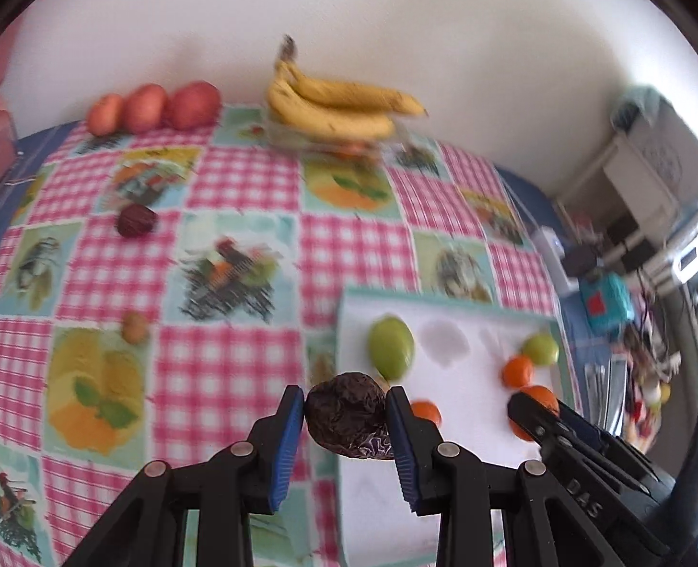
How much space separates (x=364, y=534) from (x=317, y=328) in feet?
0.588

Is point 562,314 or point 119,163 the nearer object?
point 119,163

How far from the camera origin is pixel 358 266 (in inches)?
11.53

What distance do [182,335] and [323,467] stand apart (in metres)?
0.154

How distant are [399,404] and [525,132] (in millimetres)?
627

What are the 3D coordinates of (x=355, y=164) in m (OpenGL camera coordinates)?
(0.010, 0.161, -0.374)

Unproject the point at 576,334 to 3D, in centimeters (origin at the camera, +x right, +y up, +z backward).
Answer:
(36.2, -6.9, -35.8)

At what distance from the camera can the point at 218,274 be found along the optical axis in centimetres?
24.6

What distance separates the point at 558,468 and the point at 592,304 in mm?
470

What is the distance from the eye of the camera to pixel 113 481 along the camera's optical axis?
130 millimetres

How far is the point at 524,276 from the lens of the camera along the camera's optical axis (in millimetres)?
367

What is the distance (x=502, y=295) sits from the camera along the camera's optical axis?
0.340 metres

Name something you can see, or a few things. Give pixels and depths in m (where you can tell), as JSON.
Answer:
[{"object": "small brown nut", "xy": [134, 327], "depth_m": 0.181}, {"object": "dark red fruit", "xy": [137, 220], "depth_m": 0.218}, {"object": "dark wrinkled fruit", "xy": [347, 419], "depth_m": 0.102}, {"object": "checked cloth", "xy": [239, 180], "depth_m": 0.301}, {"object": "white tray", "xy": [460, 438]}, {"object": "green fruit", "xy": [390, 347], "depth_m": 0.220}]

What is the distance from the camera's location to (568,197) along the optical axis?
22.27 inches

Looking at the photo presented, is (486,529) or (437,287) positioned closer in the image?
(486,529)

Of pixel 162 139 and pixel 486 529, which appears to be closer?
pixel 486 529

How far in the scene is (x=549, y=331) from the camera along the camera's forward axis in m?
0.321

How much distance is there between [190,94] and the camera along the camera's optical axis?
0.967 feet
